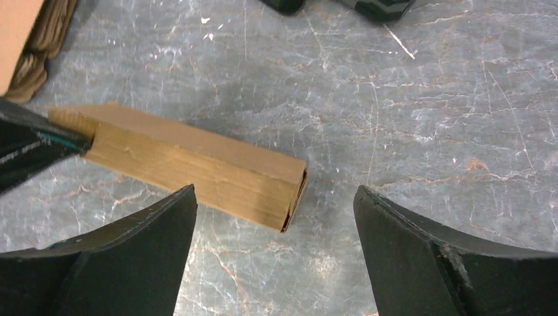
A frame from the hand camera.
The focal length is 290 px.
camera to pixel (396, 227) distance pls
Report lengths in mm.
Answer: 95 millimetres
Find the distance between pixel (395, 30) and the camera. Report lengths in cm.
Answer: 33.1 centimetres
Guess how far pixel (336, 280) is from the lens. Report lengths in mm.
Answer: 284 millimetres
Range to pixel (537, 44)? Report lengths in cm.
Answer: 31.6 centimetres
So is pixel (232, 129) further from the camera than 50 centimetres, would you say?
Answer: no
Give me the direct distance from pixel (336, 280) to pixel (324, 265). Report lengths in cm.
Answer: 1.8 centimetres
